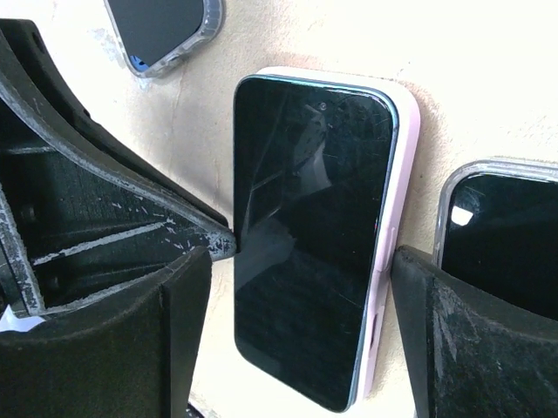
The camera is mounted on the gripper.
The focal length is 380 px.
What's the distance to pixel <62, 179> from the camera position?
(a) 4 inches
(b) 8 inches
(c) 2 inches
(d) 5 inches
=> d
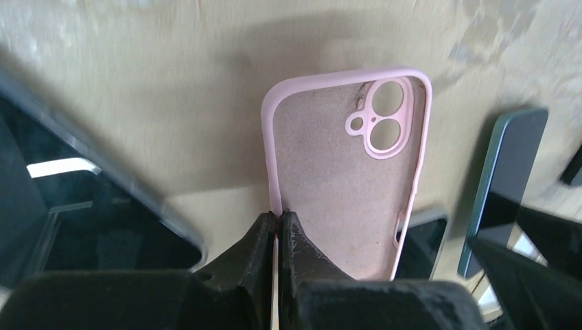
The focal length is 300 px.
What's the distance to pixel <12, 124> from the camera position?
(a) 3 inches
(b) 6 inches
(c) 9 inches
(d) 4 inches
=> d
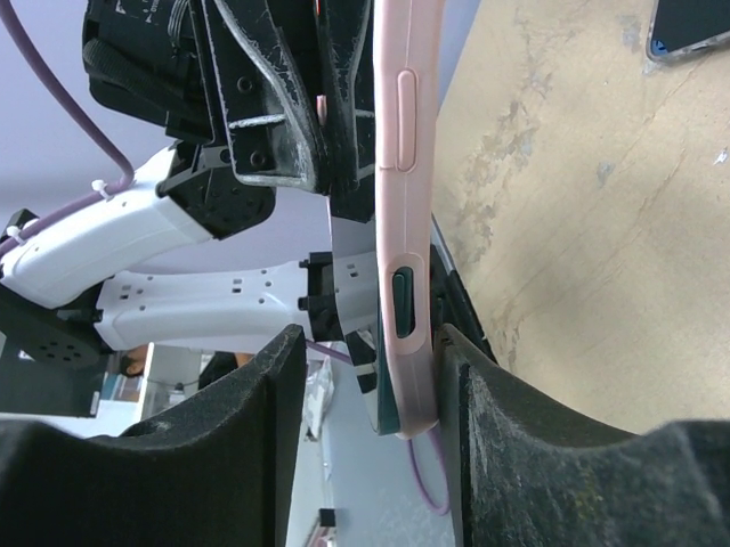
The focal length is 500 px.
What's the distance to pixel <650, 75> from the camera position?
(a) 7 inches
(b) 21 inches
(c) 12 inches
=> c
